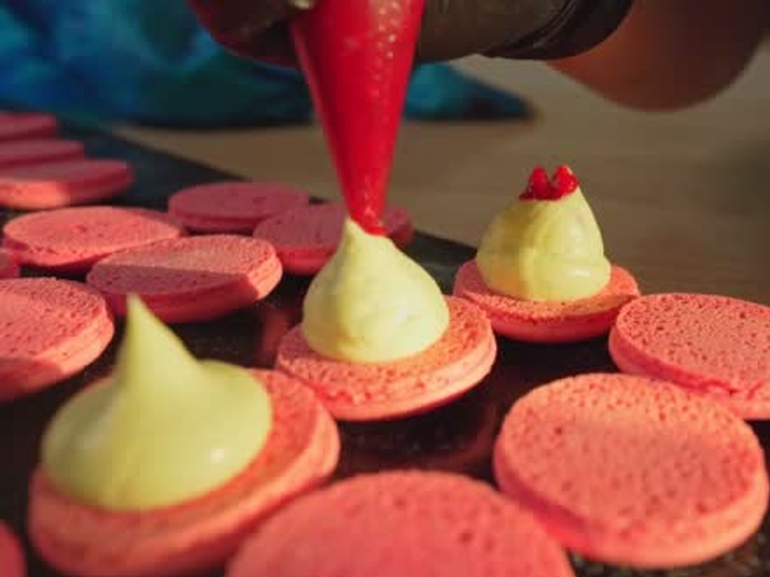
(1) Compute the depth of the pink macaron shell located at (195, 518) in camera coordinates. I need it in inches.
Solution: ~6.9 in
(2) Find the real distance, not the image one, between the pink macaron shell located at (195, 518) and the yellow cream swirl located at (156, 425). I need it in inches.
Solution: ~0.6 in
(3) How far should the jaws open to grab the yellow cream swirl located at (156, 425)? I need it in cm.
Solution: ~3.2 cm
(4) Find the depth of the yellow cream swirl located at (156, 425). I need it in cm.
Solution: ~17.7 cm
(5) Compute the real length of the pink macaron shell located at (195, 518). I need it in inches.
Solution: ~1.7 in
